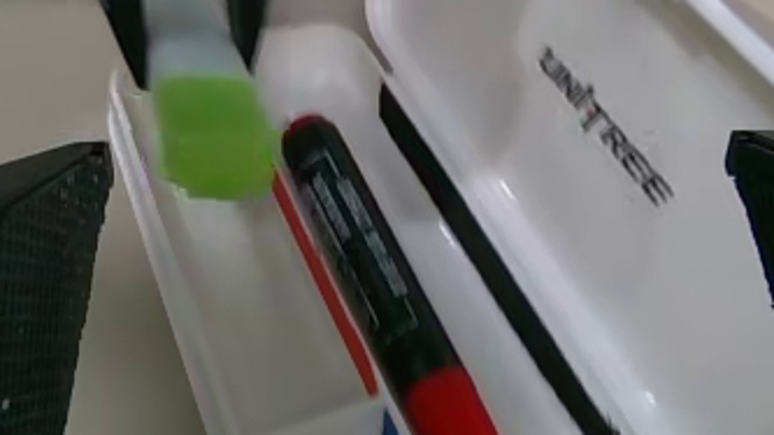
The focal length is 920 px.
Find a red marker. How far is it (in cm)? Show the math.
Pixel: (454, 431)
Edges: (368, 334), (428, 303)
Apparent span = √((428 - 368)² + (334 - 303)²) = 68 px
Actual span ≈ 1.7 cm
Distance = focal length × actual span / apparent span = 920 × 1.7 / 68 = 23.0 cm
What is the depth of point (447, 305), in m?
0.249
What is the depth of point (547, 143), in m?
0.252
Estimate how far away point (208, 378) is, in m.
0.224
